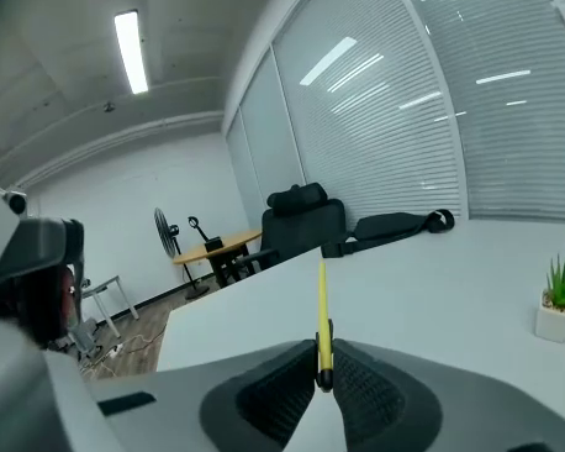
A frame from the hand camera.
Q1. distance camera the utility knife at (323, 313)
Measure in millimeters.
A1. It's roughly 119 mm from the lens.

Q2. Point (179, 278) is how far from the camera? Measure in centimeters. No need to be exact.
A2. Depth: 311 cm.

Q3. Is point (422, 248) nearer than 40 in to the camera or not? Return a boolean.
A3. true

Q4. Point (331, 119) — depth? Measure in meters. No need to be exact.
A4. I'd say 1.02 m.

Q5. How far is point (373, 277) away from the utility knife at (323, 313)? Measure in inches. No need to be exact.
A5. The distance is about 12 in.

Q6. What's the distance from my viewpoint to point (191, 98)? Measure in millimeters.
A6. 2959 mm, roughly.

